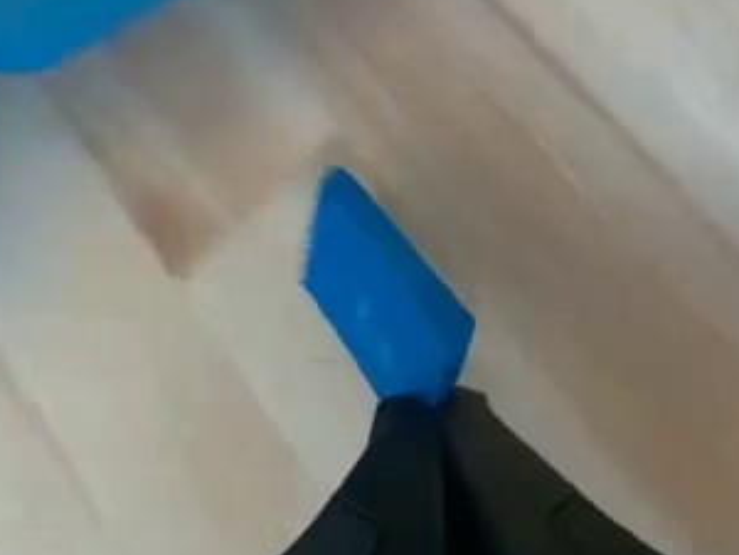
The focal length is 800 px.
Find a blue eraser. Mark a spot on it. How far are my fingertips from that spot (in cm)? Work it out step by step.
Where the fingertips would meet: pixel (424, 435), depth ≈ 10.9 cm
Blue eraser: pixel (405, 353), depth ≈ 12.1 cm
Ahead = object depth - fingertip depth = 12.1 - 10.9 = 1.2 cm
Right of the fingertips ≈ -0.2 cm
Down from the fingertips ≈ -1.0 cm
Total distance = √(ahead² + right² + down²) = √(1.2² + (-0.2)² + (-1.0)²) = 1.6 cm
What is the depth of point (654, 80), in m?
0.125
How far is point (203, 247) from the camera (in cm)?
15.5
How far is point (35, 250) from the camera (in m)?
0.170
